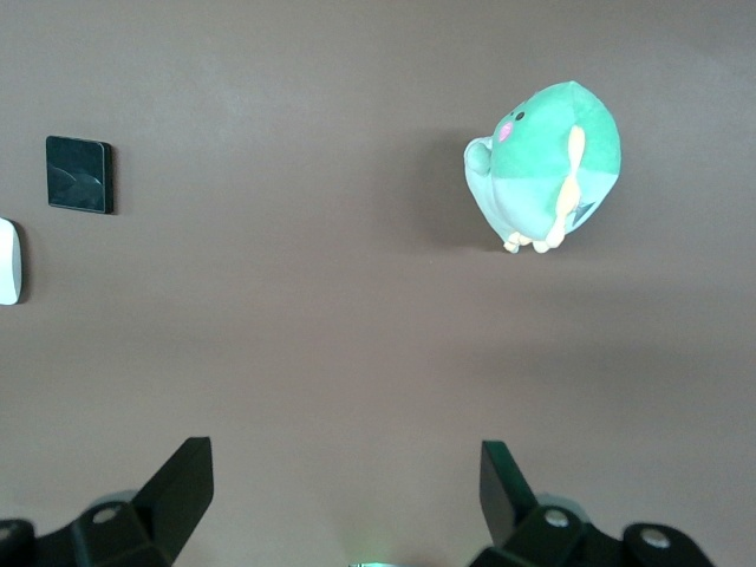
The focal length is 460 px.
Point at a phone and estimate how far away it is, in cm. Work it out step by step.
Position in the image: (78, 176)
Edges: (79, 139), (79, 209)
Size in pixels = 209 - 139 = 70 px
Actual size ≈ 8.3 cm
Depth = focal length × actual size / size in pixels = 460 × 8.3 / 70 = 54.5 cm
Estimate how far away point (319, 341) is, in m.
0.589
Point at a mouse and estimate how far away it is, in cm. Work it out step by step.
Position in the image: (7, 261)
Edges: (11, 221), (11, 305)
Size in pixels = 305 - 221 = 84 px
Actual size ≈ 11.0 cm
Depth = focal length × actual size / size in pixels = 460 × 11.0 / 84 = 60.2 cm
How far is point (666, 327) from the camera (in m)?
0.556
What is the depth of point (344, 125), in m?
0.526
